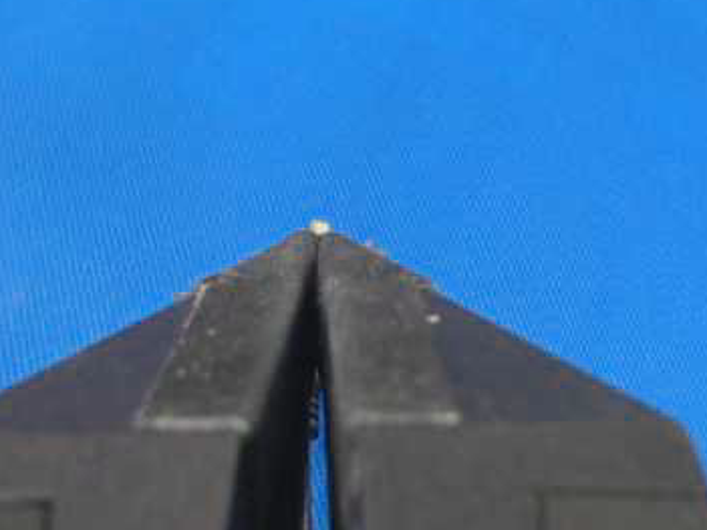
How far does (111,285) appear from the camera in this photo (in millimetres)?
257

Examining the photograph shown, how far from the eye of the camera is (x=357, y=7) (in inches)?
12.61

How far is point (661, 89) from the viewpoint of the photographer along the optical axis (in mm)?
331

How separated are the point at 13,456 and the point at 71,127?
7.77 inches

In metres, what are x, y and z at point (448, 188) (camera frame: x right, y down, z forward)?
(0.021, -0.017, 0.293)

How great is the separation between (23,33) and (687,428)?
6.55 inches

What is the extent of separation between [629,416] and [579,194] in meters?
0.212

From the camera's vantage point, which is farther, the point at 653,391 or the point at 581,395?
the point at 653,391

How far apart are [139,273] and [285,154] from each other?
1.83 inches

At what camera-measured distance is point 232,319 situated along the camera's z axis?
0.392 ft

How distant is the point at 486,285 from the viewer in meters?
0.281

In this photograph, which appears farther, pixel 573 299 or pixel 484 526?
pixel 573 299

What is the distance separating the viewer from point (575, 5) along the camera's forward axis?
1.122ft

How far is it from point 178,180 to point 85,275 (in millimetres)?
32

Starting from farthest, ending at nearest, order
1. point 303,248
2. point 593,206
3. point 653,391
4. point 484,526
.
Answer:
point 593,206 → point 653,391 → point 303,248 → point 484,526

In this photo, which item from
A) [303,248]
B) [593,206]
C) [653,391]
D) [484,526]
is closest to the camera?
[484,526]

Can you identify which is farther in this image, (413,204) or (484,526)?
(413,204)

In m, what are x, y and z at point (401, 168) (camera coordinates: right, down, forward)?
(0.011, -0.022, 0.294)

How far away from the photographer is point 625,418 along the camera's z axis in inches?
3.73

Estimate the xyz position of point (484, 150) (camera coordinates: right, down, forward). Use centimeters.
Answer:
(3.0, -2.7, 30.3)

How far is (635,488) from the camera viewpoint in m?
0.084

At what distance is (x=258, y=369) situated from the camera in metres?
0.108
